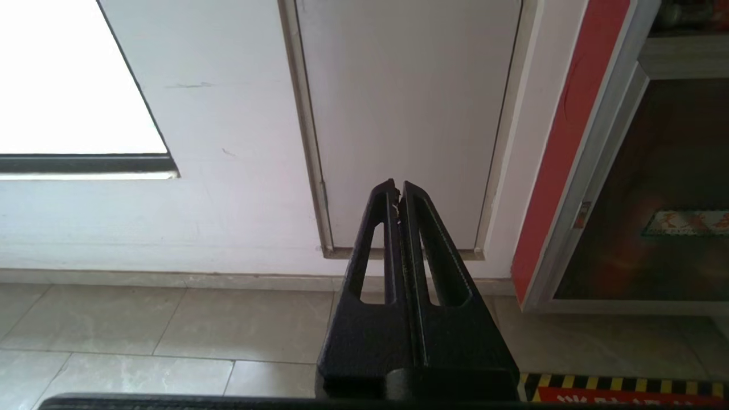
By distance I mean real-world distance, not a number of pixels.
The straight-line distance between pixel (238, 113) and pixel (266, 46) is 20.1 cm.
The distance from the camera to pixel (699, 31) is 66.0 cm.
The estimated depth of pixel (493, 279) from the camera is 133.3 cm.
In camera coordinates, pixel (237, 327) has a depth of 133.2 cm.
The distance from the camera to pixel (671, 362) comes out to 115.1 cm.
Going straight from pixel (699, 31) to pixel (671, 362) covers 99.4 cm.
